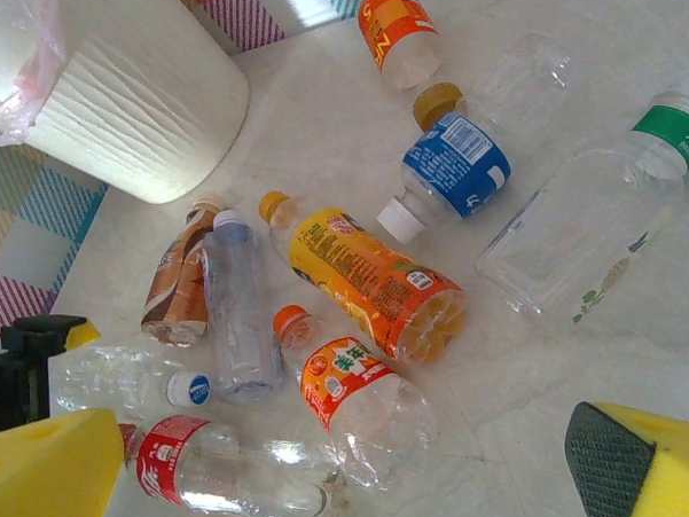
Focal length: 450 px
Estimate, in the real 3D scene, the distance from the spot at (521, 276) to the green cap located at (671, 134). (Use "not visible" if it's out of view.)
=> 10.9 cm
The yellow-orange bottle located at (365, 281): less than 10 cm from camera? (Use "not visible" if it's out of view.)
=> No
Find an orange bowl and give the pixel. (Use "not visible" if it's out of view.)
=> not visible
